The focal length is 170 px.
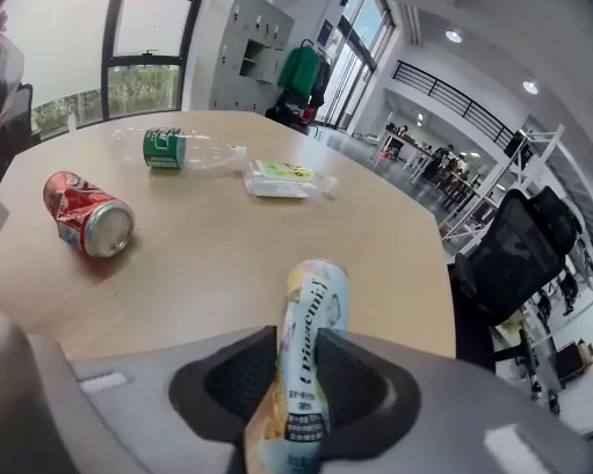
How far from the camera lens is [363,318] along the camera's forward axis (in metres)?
0.16

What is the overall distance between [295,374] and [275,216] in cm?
18.8

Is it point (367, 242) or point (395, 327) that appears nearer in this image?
point (395, 327)

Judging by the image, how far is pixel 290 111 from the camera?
265.6 centimetres

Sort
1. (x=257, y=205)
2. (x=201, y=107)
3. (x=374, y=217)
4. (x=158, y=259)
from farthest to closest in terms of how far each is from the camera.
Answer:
1. (x=201, y=107)
2. (x=374, y=217)
3. (x=257, y=205)
4. (x=158, y=259)

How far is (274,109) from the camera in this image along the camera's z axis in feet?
8.49

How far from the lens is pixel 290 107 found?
8.455 ft

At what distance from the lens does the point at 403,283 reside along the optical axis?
0.22 m

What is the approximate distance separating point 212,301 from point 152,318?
50 millimetres

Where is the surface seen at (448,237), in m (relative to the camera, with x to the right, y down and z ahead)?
(1.772, -0.014, 1.654)

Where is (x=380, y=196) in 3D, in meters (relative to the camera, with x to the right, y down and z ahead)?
(0.230, -0.113, 0.450)

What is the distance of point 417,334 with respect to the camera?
0.540 ft

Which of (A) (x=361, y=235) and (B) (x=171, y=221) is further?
(A) (x=361, y=235)

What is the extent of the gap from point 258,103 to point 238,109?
32.1 cm

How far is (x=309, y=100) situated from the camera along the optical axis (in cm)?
266.9

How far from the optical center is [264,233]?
205 millimetres

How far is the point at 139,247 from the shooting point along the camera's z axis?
5.42 inches

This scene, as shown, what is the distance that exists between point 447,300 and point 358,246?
0.19 m

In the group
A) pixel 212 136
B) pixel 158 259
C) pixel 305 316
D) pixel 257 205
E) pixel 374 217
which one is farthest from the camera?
pixel 212 136

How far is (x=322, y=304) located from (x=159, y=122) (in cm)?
65.4

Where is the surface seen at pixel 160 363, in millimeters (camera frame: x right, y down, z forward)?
(-48, 44, 44)

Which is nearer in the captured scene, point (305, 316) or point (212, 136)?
point (305, 316)

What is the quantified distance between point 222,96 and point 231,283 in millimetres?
2093
